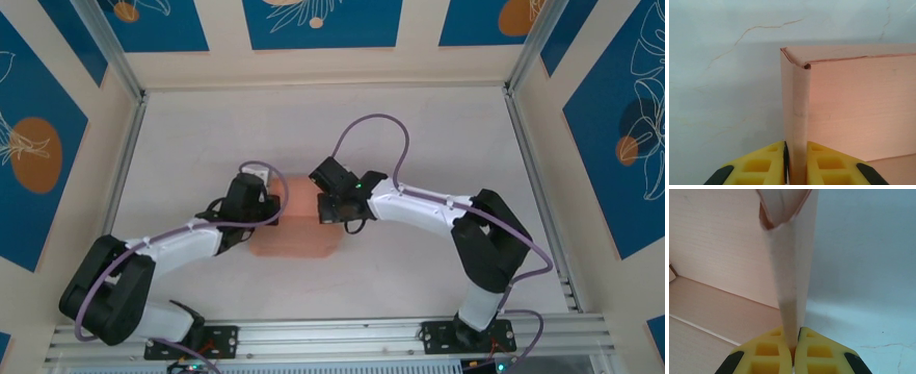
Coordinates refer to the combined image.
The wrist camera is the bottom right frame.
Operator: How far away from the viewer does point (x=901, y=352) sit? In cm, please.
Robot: Looks like 13.8 centimeters.
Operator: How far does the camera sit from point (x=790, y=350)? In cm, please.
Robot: 6.5 centimeters, roughly.
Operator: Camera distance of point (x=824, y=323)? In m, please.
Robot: That's 0.151 meters.
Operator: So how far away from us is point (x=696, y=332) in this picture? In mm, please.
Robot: The depth is 89 millimeters.
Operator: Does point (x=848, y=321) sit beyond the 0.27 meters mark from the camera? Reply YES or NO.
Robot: NO
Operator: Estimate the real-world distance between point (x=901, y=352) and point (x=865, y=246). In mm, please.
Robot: Straight line: 103 millimeters.
